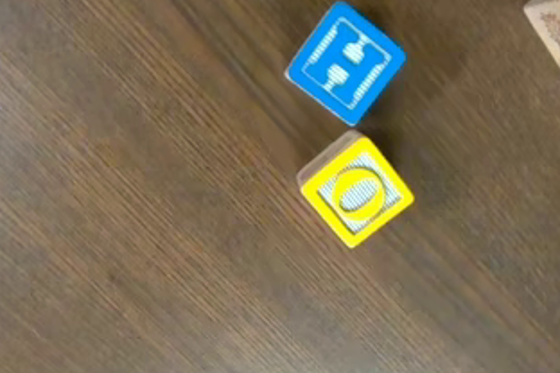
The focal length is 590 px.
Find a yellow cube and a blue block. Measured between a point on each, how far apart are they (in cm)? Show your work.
Yellow cube: pixel (354, 189), depth ≈ 20.9 cm
Blue block: pixel (350, 60), depth ≈ 19.5 cm
Offset across the image ≈ 4.2 cm
Depth offset = 20.9 - 19.5 = 1.4 cm
Distance = sqrt(offset across the image^2 + depth offset^2) = sqrt(4.2^2 + 1.4^2) = 4.4 cm
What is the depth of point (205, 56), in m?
0.23
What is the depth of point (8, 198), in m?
0.24
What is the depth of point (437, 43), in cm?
22.4
